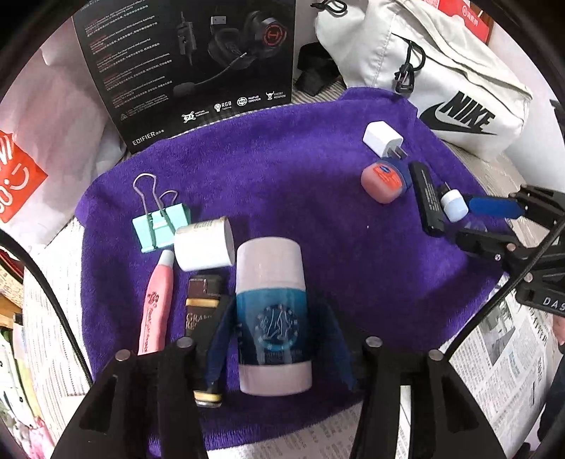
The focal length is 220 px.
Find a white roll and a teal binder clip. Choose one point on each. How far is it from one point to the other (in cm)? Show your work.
White roll: at (204, 247), depth: about 11.5 cm
Teal binder clip: at (159, 226), depth: about 13.4 cm
Difference across the image: about 4.5 cm
Depth difference = 13.4 - 11.5 = 1.9 cm
Straight-line distance = sqrt(difference across the image^2 + depth difference^2) = sqrt(4.5^2 + 1.9^2) = 4.9 cm
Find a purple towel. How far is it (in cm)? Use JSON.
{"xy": [300, 169], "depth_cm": 17.3}
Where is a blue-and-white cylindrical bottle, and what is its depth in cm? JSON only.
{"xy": [272, 317], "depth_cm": 9.1}
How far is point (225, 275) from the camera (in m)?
0.14
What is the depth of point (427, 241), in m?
0.14
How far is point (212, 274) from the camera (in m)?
0.14
